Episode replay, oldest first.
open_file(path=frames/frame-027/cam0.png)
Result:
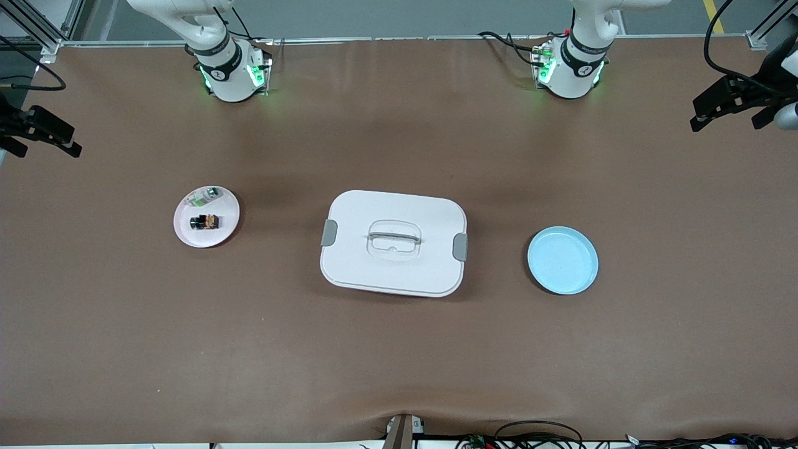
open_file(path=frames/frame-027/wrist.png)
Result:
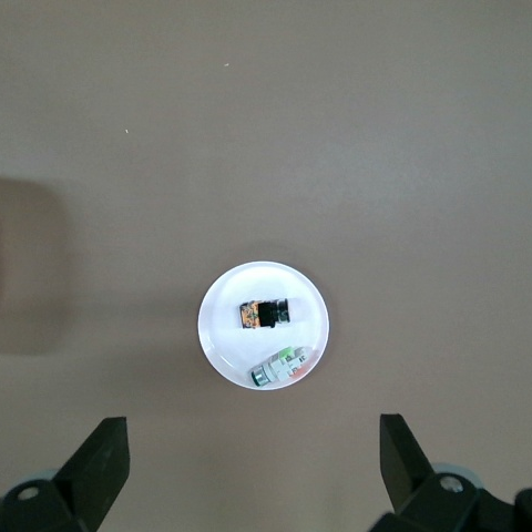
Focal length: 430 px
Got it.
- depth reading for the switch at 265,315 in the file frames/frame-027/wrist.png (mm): 588
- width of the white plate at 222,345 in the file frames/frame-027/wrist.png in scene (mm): 187
